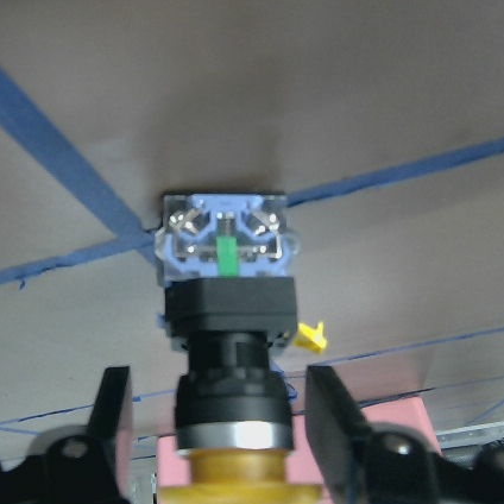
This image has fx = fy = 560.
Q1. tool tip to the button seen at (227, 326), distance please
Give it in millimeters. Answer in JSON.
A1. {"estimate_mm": 33}

